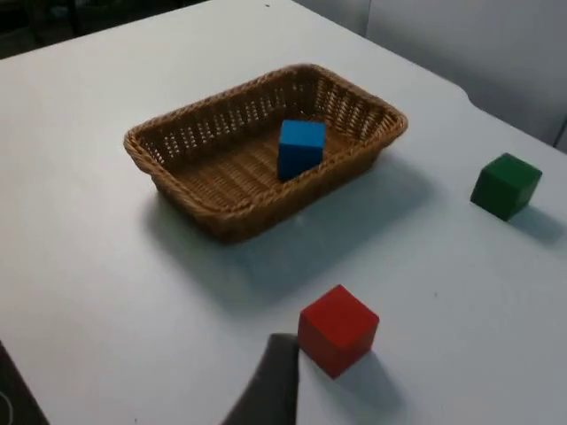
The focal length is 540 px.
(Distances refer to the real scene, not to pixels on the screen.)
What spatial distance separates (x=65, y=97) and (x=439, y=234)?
1.786 feet

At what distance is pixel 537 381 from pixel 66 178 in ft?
1.791

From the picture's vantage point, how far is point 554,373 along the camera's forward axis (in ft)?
1.603

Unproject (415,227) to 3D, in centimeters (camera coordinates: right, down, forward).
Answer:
(15.2, -0.1, 61.5)

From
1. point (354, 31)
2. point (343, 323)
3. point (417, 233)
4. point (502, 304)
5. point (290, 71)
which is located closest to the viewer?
point (343, 323)

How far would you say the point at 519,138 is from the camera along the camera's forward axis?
75.0 cm

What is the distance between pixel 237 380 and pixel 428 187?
346 millimetres

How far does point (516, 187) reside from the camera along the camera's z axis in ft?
1.957

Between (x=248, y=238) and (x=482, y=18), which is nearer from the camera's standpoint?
(x=248, y=238)

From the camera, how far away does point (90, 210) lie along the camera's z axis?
2.005 feet

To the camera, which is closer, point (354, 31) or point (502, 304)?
point (502, 304)

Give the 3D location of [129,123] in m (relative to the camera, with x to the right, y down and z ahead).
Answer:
(-0.206, -0.141, 0.733)

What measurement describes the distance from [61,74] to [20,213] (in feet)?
0.995

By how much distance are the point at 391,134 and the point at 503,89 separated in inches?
12.66

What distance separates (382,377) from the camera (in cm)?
47.7

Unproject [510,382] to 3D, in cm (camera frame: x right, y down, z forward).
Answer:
(20.1, 13.6, 48.0)

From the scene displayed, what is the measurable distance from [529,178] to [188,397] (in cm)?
43.3

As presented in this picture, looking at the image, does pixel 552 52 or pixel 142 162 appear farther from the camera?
pixel 552 52

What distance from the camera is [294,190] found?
0.547 m

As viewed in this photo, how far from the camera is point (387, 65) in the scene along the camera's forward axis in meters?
0.883

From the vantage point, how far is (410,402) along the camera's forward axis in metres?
0.461

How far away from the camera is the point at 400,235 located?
603 mm

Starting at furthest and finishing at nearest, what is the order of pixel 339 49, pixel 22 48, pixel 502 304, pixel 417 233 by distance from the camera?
pixel 22 48, pixel 339 49, pixel 417 233, pixel 502 304
